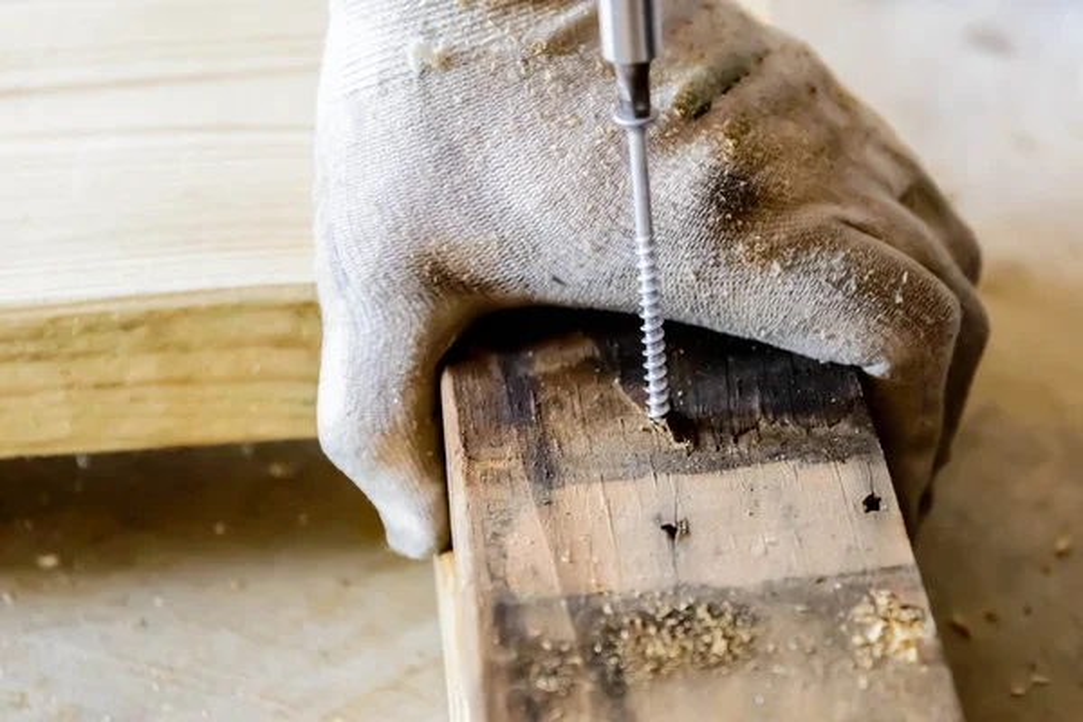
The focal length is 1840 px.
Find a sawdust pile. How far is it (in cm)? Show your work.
Position in the image: (670, 639)
Opposite edges: (592, 652), (755, 627)
Apparent size = √((755 - 592)² + (652 - 627)²) = 165 px
Real size ≈ 3.3 cm
Depth = focal length × real size / apparent size = 1840 × 3.3 / 165 = 36.8 cm
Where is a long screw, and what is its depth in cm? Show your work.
Position in the image: (647, 273)
Opposite edges: (629, 114), (661, 417)
Apparent size = √((661 - 629)² + (417 - 114)²) = 305 px
Real size ≈ 6.7 cm
Depth = focal length × real size / apparent size = 1840 × 6.7 / 305 = 40.4 cm
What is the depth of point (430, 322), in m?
0.431
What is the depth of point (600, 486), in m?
0.400
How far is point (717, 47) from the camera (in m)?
0.443
